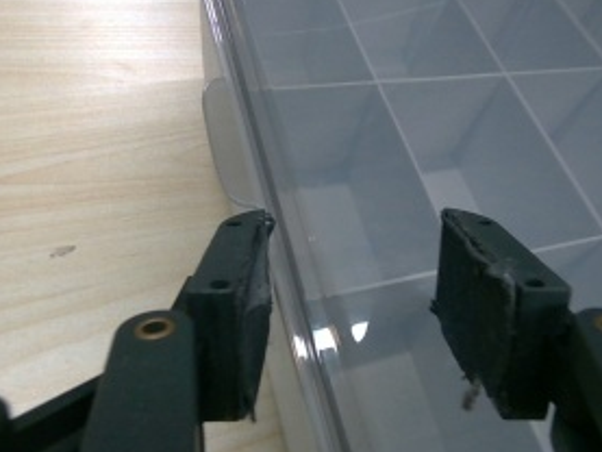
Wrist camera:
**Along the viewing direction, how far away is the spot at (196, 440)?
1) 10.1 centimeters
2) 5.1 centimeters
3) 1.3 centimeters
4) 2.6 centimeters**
2) 5.1 centimeters

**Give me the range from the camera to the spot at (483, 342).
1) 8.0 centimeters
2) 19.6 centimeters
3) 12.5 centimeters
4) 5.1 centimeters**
1) 8.0 centimeters

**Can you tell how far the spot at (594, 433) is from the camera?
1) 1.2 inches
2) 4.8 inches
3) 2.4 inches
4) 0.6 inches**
3) 2.4 inches

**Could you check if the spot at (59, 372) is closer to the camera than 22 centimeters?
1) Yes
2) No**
1) Yes

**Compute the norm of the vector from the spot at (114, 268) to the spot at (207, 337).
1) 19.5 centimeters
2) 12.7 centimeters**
2) 12.7 centimeters

